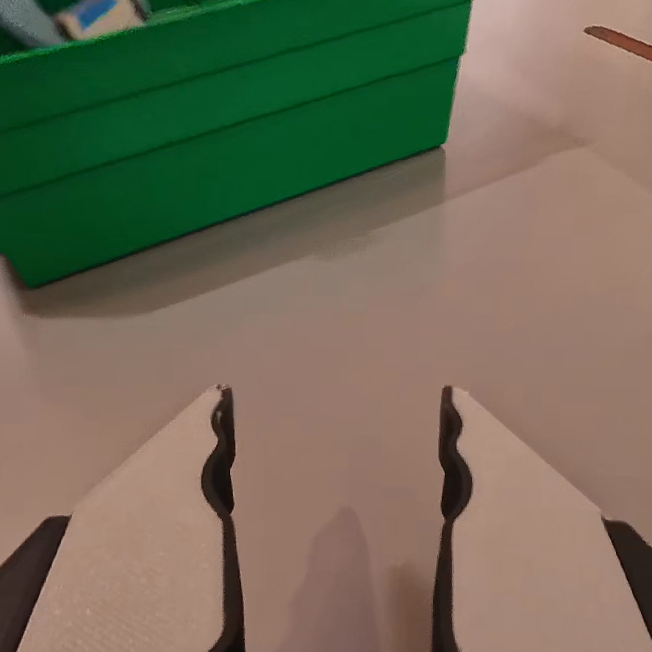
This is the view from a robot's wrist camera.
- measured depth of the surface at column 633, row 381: 9.4 in
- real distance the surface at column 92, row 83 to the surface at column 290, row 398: 6.2 in
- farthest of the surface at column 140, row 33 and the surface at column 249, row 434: the surface at column 140, row 33
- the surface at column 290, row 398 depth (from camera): 9.8 in
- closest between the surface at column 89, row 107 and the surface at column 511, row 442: the surface at column 511, row 442
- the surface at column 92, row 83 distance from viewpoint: 11.0 in
